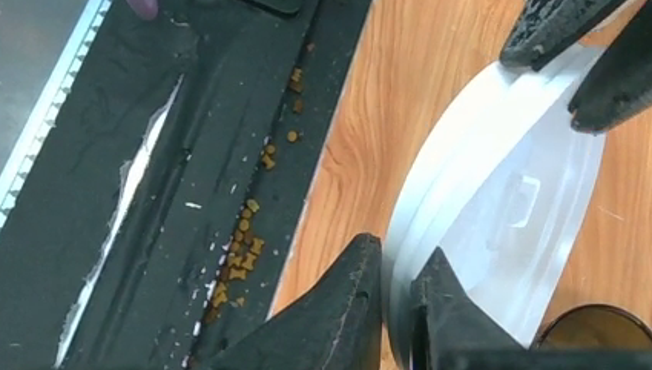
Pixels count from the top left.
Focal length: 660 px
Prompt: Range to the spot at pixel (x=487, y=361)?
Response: ~1.4 inches

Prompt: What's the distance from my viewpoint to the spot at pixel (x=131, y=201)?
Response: ~15.7 inches

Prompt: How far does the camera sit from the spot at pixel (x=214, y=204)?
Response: ~16.1 inches

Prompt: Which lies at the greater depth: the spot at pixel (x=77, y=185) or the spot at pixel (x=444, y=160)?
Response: the spot at pixel (x=77, y=185)

